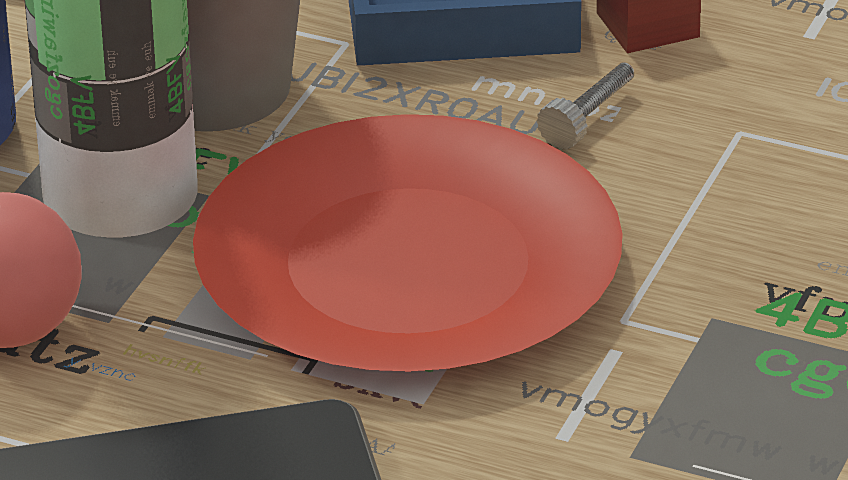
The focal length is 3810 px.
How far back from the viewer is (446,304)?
55.35 inches

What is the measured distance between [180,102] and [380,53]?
0.432 ft

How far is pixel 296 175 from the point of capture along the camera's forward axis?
146.1cm

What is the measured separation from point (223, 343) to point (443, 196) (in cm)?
11.7

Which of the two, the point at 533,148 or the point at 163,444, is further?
the point at 533,148

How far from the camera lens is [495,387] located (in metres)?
1.373

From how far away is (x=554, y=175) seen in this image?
57.31 inches

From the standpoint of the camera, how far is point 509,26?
153.5 cm

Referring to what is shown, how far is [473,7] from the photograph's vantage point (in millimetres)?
1528

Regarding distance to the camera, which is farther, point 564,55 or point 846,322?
point 564,55

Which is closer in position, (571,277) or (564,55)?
(571,277)

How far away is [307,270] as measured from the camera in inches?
56.06

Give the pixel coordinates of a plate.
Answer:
(407, 242)

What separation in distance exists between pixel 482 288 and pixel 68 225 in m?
0.164

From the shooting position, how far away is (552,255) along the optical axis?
1.422 meters

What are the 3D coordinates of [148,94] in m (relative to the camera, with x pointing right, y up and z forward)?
(-0.102, 0.054, 1.415)

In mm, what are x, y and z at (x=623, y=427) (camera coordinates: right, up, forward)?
(71, -67, 1354)

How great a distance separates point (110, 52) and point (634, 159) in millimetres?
219
